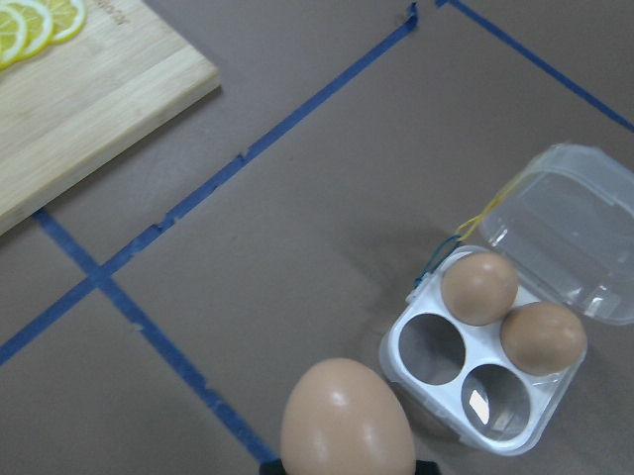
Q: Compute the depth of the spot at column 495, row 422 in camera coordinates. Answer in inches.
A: about 11.3 in
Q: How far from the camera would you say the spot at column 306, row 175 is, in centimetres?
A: about 35.3 cm
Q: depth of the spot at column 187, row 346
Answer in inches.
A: about 11.6 in
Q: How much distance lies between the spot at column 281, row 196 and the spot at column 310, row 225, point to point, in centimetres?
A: about 3.1 cm
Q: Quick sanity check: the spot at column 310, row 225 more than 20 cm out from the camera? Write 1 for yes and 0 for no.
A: 1
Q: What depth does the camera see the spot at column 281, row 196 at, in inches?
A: about 13.5 in
